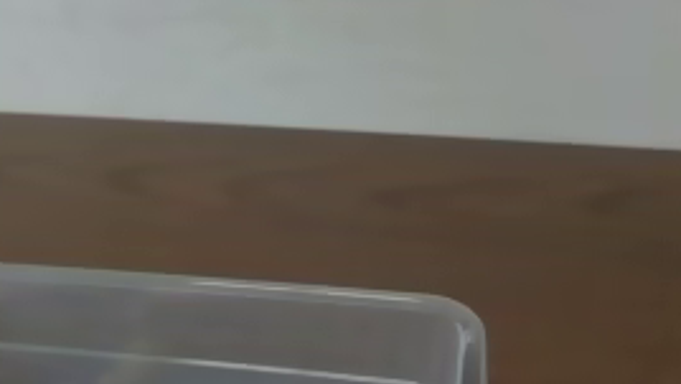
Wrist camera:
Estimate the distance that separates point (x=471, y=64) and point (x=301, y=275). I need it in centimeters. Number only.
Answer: 21.6
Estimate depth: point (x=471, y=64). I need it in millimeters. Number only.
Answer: 579
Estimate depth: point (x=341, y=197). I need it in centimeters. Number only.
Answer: 53.3
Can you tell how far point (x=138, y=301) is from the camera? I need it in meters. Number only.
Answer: 0.278
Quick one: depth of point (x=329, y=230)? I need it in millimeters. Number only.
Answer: 496
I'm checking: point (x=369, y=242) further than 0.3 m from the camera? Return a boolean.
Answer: True
